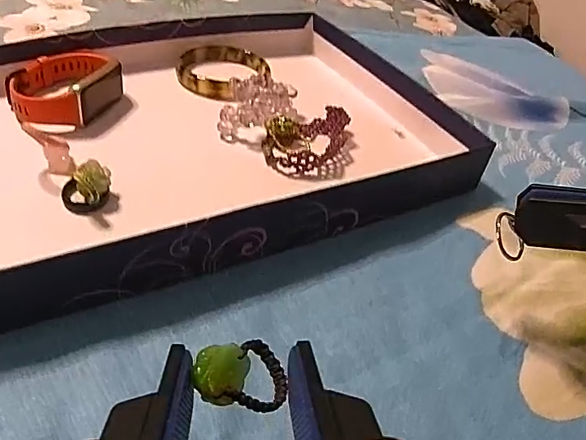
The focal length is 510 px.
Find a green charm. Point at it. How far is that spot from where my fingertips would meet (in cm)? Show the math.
Where the fingertips would meet: pixel (237, 362), depth ≈ 13.1 cm
Green charm: pixel (221, 368), depth ≈ 11.7 cm
Forward = object depth − fingertip depth = 11.7 − 13.1 = -1.4 cm
Right of the fingertips ≈ -0.4 cm
Down from the fingertips ≈ -0.2 cm
Straight-line distance = √(forward² + right² + down²) = √((-1.4)² + (-0.4)² + (-0.2)²) = 1.5 cm
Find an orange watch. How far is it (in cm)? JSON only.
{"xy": [98, 76], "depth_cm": 25.6}
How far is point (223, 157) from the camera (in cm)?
25.9
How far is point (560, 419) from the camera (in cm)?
16.3
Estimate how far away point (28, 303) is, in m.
0.163
